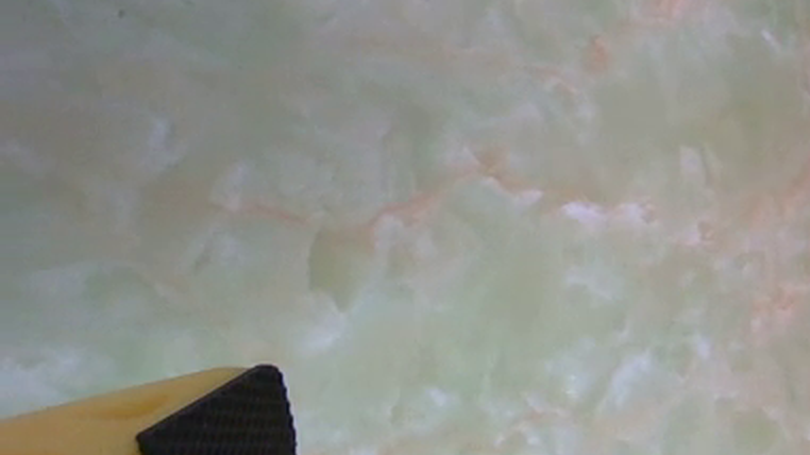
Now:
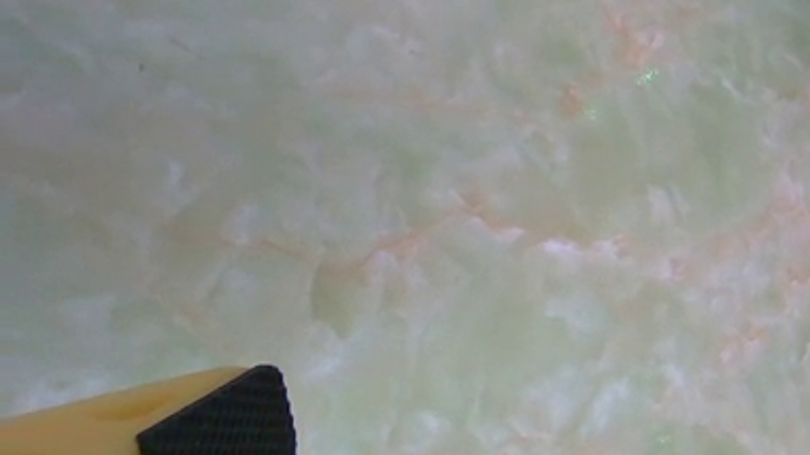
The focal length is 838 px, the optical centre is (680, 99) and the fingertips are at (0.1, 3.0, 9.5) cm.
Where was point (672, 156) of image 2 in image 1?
[705, 112]
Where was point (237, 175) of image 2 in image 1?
[228, 132]
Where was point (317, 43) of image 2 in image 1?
out of view
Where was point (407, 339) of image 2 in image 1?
[413, 310]
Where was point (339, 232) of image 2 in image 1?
[340, 195]
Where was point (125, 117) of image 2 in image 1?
[104, 69]
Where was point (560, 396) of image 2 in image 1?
[577, 369]
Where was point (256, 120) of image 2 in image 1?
[250, 72]
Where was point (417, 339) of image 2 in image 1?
[425, 309]
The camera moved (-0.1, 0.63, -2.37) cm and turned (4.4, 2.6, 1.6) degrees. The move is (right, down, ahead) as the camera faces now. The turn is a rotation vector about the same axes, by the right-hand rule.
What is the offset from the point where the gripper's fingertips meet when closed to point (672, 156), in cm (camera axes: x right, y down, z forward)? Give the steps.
Match in image 1: (705, 112)
Lens distortion: small
With the camera's turn undone = (705, 112) rotated by (-4.4, -2.6, -1.6) degrees = (668, 176)
Parallax in y = 176 - 156 = 20 px
Pixels from centre = 176 - 99 = 77 px
Depth = (focal length * move down - pixels from centre * move ahead) / parallax = (838 * 0.63 - 77 * (-2.37)) / 20 = (527.94 - (-182.49)) / 20 = 710.43 / 20 = 35.5 cm
Right of the camera = (x - centre x) * depth / focal length = (672 - 680) * 35.5 / 838 = -0.3 cm
Down from the camera = (y - centre y) * depth / focal length = (156 - 99) * 35.5 / 838 = 2.4 cm
Offset = (right, down, depth) - fingertips = (-0.3, 2.4, 35.5) - (0.1, 3.0, 9.5) = (-0.4, -0.6, 26.0) cm
Between the fingers? no
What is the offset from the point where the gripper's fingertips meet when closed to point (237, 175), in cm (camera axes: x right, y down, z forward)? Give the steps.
Match in image 1: (228, 132)
Lens distortion: small
With the camera's turn undone = (228, 132) rotated by (-4.4, -2.6, -1.6) degrees = (176, 212)
Parallax in x = 176 - 237 = -61 px
Pixels from centre = 176 - 680 = -504 px
Depth = (focal length * move right - pixels from centre * move ahead) / parallax = (838 * (-0.1) - (-504) * (-2.37)) / (-61) = (-83.8 - 1194.48) / (-61) = -1278.28 / (-61) = 21.0 cm
Right of the camera = (x - centre x) * depth / focal length = (237 - 680) * 21.0 / 838 = -11.1 cm
Down from the camera = (y - centre y) * depth / focal length = (175 - 99) * 21.0 / 838 = 1.9 cm
Offset = (right, down, depth) - fingertips = (-11.1, 1.9, 21.0) - (0.1, 3.0, 9.5) = (-11.2, -1.1, 11.5) cm
Between the fingers? no
